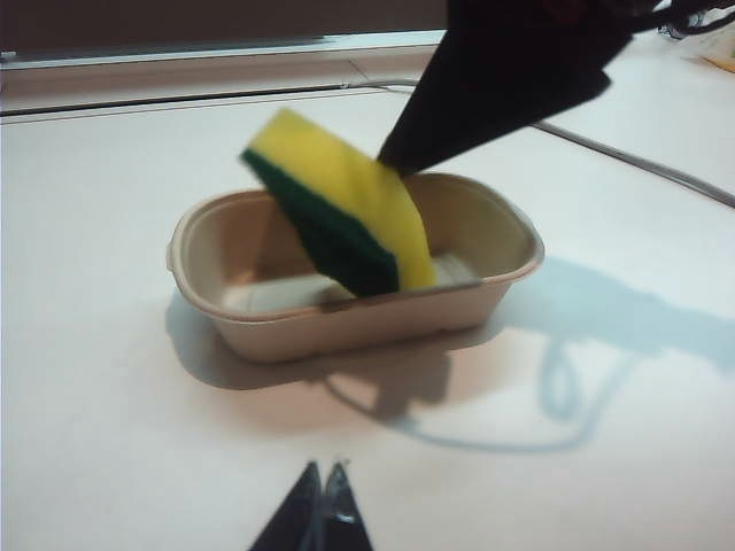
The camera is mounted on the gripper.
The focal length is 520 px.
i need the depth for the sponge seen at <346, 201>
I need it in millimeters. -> 205
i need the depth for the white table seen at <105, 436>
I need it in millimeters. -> 228
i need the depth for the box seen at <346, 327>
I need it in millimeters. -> 245
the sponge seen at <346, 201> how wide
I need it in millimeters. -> 52
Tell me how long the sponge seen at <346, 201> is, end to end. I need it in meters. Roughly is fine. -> 0.10
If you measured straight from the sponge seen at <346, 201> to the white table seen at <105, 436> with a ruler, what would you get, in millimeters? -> 147
